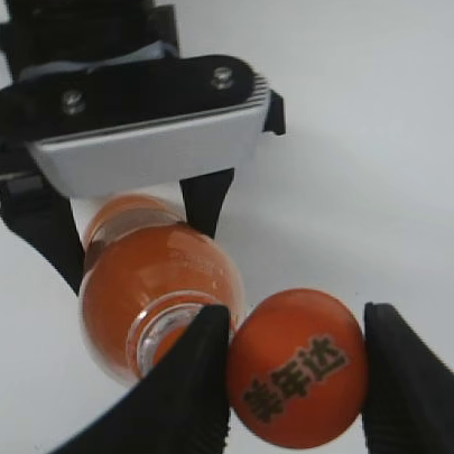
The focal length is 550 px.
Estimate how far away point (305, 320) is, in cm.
10.8
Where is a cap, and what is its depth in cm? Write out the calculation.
Position in the image: (298, 368)
Edges: (297, 288), (297, 448)
Size in pixels = 448 - 288 = 160 px
Real size ~ 3.1 cm
Depth = focal length * real size / size in pixels = 550 * 3.1 / 160 = 10.7 cm
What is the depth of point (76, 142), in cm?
16.0
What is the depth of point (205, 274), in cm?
19.0
